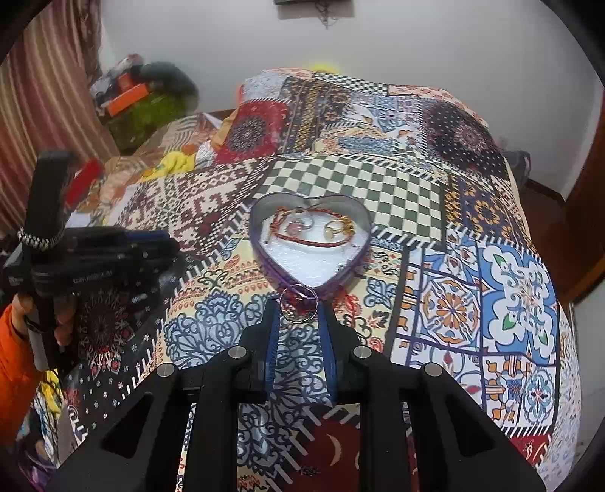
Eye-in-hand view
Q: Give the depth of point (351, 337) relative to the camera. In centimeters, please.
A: 8.9 centimeters.
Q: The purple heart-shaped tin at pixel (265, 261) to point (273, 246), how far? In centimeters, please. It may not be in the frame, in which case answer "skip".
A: 1.7 centimeters.
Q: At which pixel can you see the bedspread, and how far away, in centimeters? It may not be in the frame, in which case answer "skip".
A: (454, 288), 16.6 centimeters
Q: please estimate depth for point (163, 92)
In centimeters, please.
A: 111.1 centimeters.
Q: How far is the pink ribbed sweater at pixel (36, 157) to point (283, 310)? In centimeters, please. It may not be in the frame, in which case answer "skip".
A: skip
